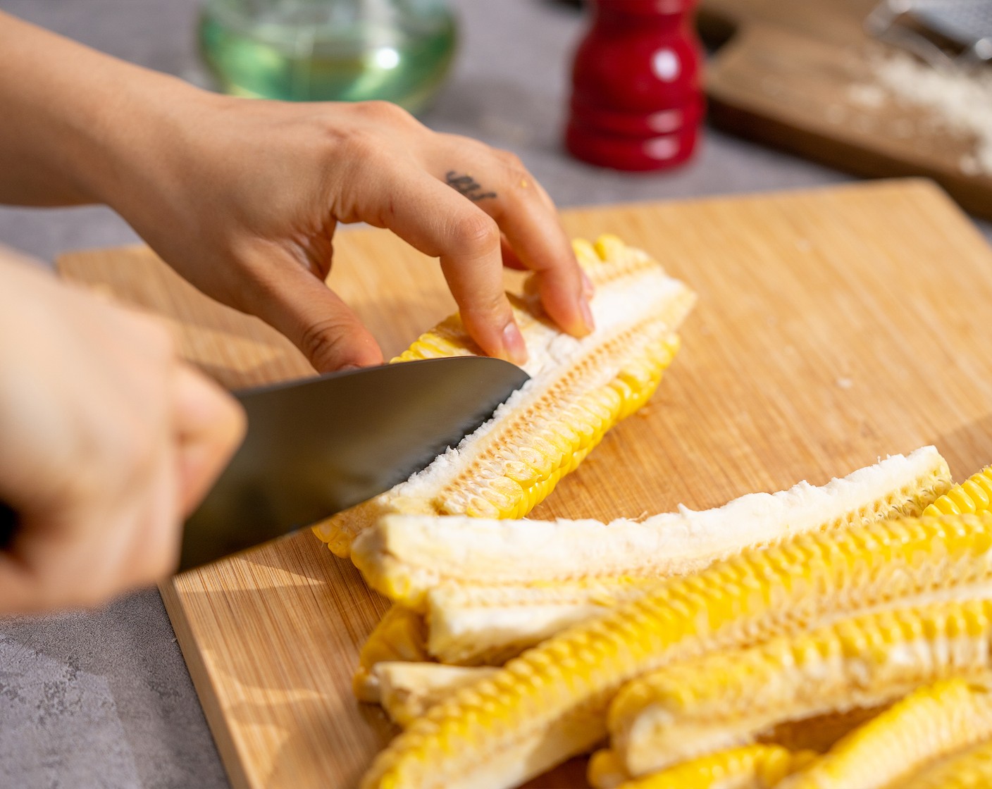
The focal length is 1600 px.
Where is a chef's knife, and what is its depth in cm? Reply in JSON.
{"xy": [340, 446], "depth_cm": 45.9}
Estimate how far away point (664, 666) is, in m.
0.42
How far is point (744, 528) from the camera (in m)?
0.47
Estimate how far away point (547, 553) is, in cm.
45.1
